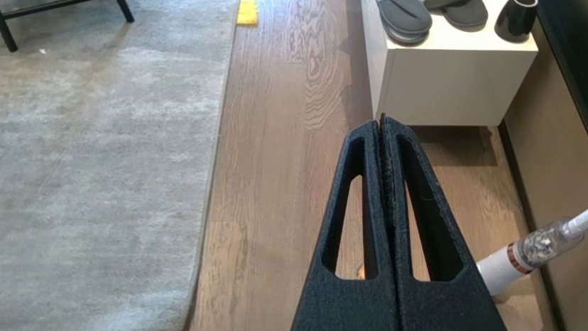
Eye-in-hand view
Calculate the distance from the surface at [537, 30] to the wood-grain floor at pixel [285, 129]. 0.79 meters.
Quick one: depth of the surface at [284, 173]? 1.36 meters.
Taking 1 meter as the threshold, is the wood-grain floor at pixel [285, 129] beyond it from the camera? Yep.
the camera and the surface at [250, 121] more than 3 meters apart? Nope.
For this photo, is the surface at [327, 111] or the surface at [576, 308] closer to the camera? The surface at [576, 308].
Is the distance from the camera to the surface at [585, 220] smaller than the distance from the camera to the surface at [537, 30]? Yep.
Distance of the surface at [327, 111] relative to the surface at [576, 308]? 0.90 meters.
